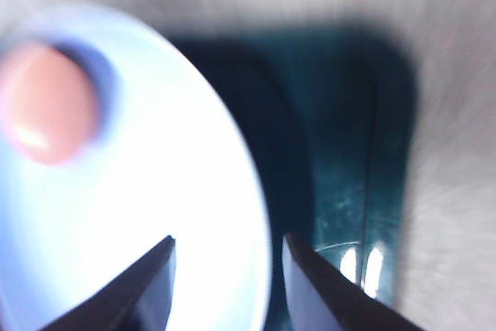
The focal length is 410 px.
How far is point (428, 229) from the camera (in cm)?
14.9
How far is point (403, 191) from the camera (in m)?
0.150
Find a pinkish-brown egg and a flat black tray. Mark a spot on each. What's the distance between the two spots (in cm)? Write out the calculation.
Pinkish-brown egg: at (47, 101), depth ≈ 19.6 cm
Flat black tray: at (340, 159), depth ≈ 15.9 cm
Offset across the image ≈ 13.1 cm
Depth offset = 19.6 - 15.9 = 3.7 cm
Total distance = sqrt(offset across the image^2 + depth offset^2) = sqrt(13.1^2 + 3.7^2) = 13.6 cm
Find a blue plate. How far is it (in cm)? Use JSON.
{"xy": [147, 205], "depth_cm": 20.9}
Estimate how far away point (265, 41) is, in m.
0.167
